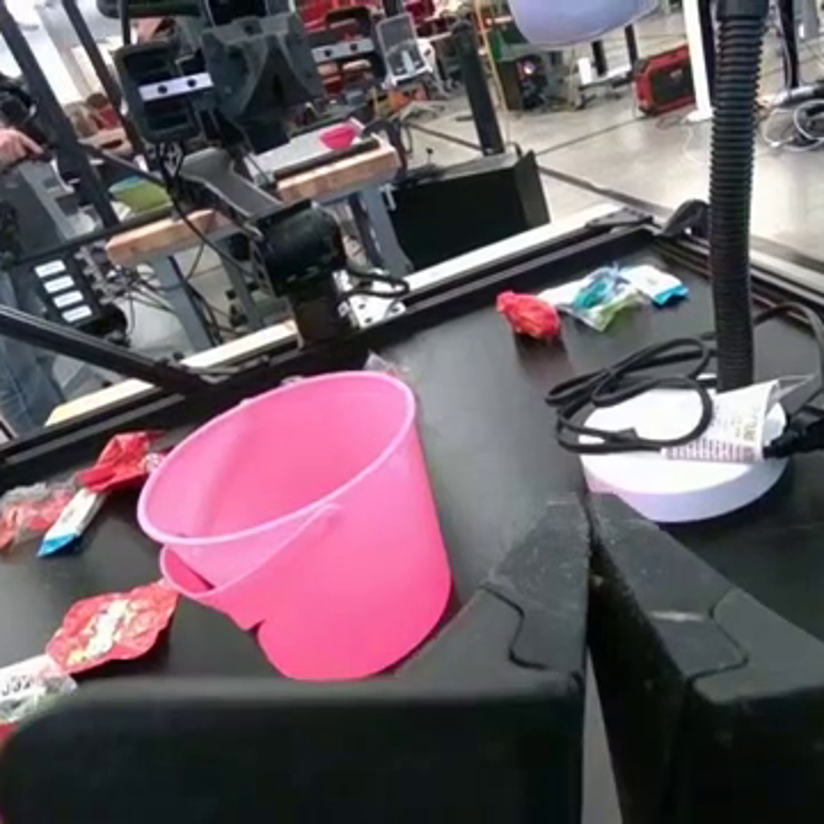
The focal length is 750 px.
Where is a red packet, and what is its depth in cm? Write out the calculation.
Position in the image: (113, 626)
Edge pixels: (49, 643), (171, 613)
Size in pixels = √((171 - 49)² + (643 - 613)²) = 126 px
Real size ≈ 7.7 cm
Distance = focal length × real size / size in pixels = 750 × 7.7 / 126 = 45.8 cm
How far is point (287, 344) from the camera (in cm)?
81.2
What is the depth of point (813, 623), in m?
0.338
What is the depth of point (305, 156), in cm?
209.1
